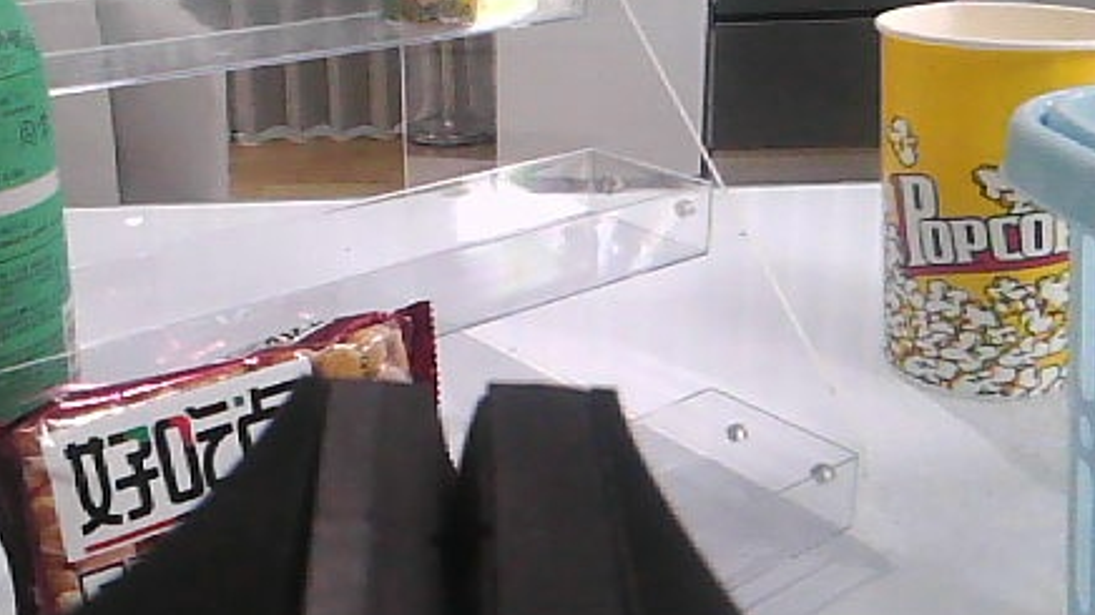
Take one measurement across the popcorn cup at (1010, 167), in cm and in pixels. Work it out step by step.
Actual size ≈ 19.5 cm
Edges: (1003, 396), (1016, 4)
Size in the image = sqrt((1016 - 1003)^2 + (396 - 4)^2) = 392 px
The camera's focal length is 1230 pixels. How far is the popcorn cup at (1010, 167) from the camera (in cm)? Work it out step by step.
Distance from the camera = focal length * actual size / size in the image = 1230 * 19.5 / 392 = 61.2 cm
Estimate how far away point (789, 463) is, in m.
0.55
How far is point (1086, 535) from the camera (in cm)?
38.7
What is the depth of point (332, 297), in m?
0.41
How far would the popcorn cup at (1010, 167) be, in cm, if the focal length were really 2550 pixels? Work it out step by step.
Distance from the camera = focal length * actual size / size in the image = 2550 * 19.5 / 392 = 126.8 cm
